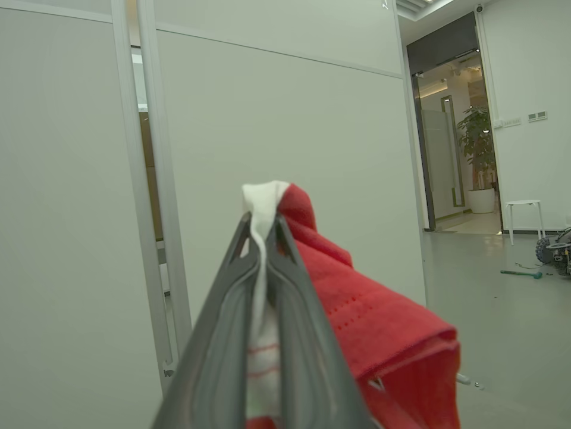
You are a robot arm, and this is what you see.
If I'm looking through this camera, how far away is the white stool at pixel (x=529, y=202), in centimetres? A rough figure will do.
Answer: 326
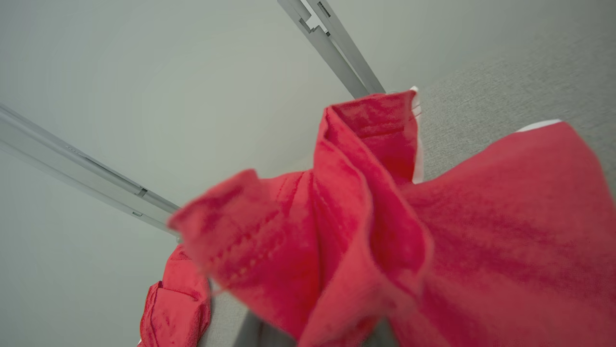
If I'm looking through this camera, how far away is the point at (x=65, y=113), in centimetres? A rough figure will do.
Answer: 79
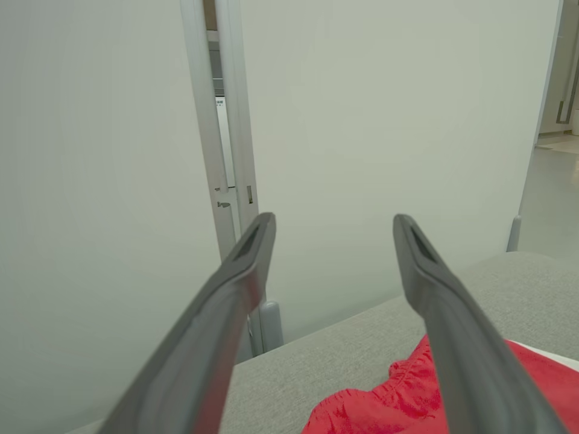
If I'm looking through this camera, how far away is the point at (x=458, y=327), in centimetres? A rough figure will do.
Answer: 6
